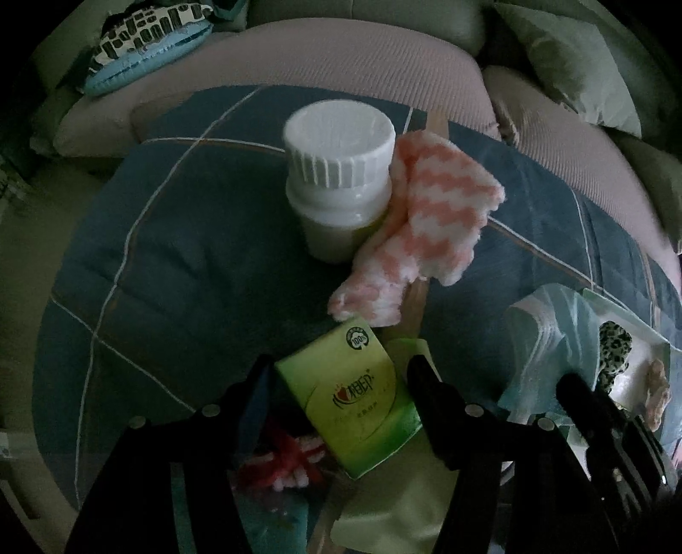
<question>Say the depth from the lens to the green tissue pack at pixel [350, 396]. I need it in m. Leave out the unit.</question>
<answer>0.104</answer>
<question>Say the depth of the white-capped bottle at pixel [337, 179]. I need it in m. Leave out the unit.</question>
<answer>0.100</answer>
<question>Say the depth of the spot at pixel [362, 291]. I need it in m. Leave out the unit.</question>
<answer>0.134</answer>
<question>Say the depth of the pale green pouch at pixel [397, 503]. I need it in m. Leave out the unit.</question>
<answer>0.113</answer>
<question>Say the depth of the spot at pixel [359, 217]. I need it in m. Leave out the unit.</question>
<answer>0.126</answer>
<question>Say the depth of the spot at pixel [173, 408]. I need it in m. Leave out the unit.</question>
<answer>0.137</answer>
